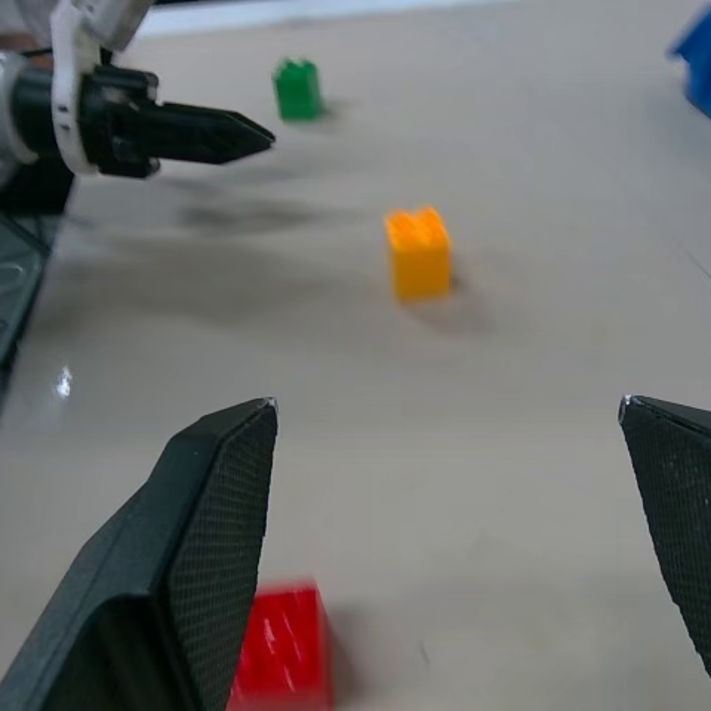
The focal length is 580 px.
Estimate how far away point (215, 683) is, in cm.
6.8
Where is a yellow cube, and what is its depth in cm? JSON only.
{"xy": [419, 243], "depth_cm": 28.7}
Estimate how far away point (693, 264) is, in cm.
31.2
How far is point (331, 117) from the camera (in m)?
0.451
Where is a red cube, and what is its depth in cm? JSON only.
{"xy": [285, 655], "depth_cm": 14.9}
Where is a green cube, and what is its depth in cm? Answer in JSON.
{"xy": [298, 77], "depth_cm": 43.3}
